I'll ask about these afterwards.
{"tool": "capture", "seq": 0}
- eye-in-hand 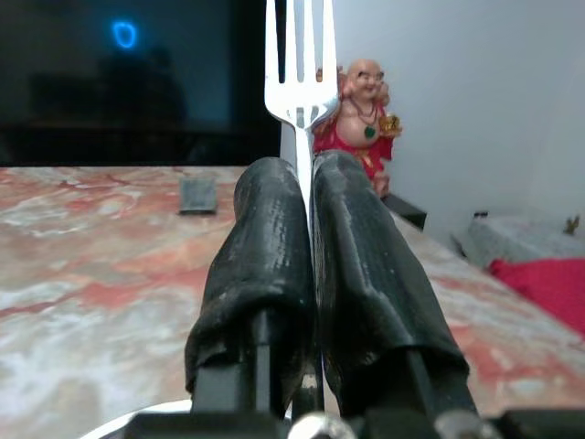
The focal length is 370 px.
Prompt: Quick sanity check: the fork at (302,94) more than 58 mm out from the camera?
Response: Yes

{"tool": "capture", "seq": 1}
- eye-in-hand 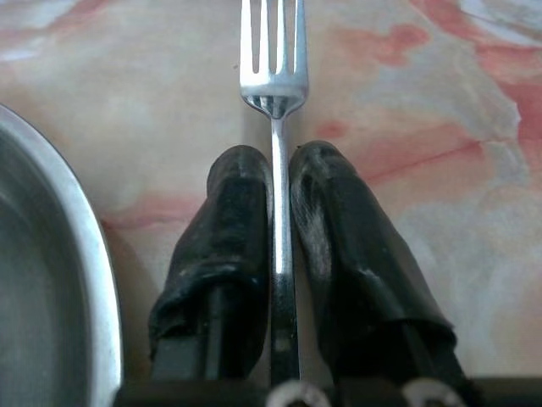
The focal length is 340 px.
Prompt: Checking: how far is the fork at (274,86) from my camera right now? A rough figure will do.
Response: Seen from the camera, the fork at (274,86) lies at a depth of 121 mm.

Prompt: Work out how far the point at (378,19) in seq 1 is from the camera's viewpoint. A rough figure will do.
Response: The point at (378,19) in seq 1 is at a depth of 185 mm.

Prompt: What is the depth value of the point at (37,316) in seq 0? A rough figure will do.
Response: The distance between the camera and the point at (37,316) in seq 0 comes out to 336 mm.

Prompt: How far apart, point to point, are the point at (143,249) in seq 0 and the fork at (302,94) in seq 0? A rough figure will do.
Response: In the real scene, the point at (143,249) in seq 0 and the fork at (302,94) in seq 0 are separated by 413 mm, point to point.

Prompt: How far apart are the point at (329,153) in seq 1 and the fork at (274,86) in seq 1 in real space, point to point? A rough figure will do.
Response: Straight-line distance, the point at (329,153) in seq 1 to the fork at (274,86) in seq 1: 39 mm.

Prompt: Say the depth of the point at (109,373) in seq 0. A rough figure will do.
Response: The distance between the lens and the point at (109,373) in seq 0 is 283 mm.

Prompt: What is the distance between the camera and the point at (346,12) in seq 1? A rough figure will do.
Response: The camera sees the point at (346,12) in seq 1 at a depth of 188 mm.

